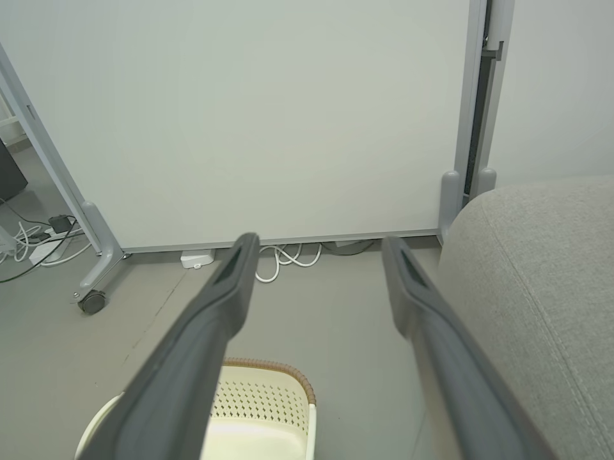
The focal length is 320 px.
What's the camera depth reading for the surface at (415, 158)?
27.4 inches
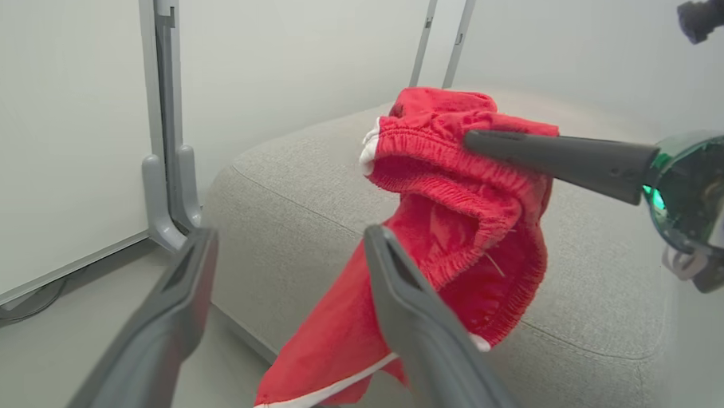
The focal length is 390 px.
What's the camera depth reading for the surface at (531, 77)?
55.5 inches
